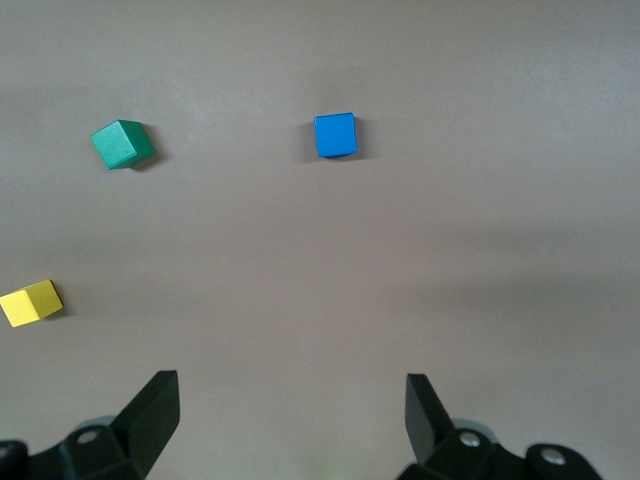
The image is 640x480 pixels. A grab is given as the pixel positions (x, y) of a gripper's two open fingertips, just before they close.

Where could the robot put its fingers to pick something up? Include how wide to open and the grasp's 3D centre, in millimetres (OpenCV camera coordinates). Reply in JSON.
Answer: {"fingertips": [[310, 137], [363, 134]], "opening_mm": 71, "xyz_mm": [19, -139, 510]}

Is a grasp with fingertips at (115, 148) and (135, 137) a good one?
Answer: No

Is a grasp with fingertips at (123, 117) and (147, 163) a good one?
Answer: Yes

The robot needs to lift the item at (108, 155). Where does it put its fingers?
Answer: [[101, 126], [151, 164]]

